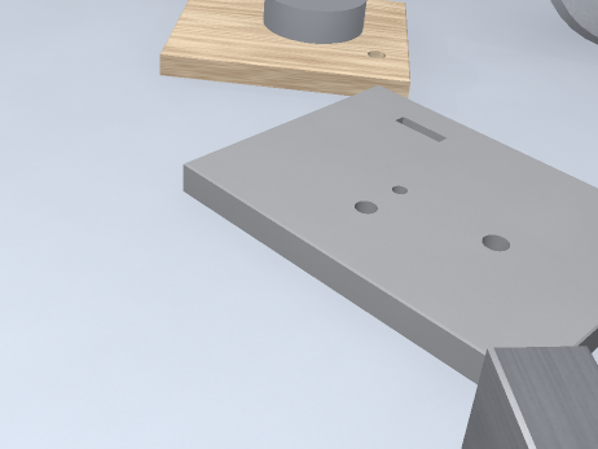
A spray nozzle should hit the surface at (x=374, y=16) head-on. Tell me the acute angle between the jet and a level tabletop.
About 90°
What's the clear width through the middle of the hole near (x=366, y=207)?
About 0.6 centimeters
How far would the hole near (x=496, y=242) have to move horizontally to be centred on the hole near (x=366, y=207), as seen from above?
About 3.5 centimeters
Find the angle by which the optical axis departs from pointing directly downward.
About 56°
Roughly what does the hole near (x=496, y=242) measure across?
About 0.7 centimeters
